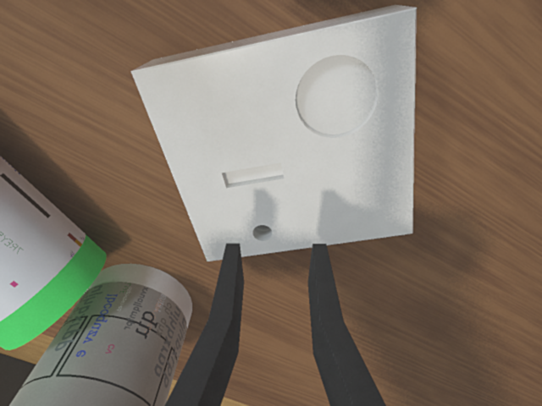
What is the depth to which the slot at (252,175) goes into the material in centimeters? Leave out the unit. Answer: 0.4
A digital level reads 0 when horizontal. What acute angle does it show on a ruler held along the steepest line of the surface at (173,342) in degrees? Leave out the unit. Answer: 90
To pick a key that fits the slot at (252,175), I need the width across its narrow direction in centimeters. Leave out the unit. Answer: 0.7
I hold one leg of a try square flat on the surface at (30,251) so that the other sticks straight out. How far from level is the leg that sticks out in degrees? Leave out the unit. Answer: 22
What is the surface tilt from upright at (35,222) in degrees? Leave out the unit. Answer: 2
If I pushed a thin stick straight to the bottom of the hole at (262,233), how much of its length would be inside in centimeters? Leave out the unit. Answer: 1.0
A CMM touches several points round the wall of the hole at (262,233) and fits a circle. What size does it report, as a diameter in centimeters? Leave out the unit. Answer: 0.9
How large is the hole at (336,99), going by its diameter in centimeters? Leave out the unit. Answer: 3.0
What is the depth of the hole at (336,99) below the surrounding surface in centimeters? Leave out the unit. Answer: 0.4
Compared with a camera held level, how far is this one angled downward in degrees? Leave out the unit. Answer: 58
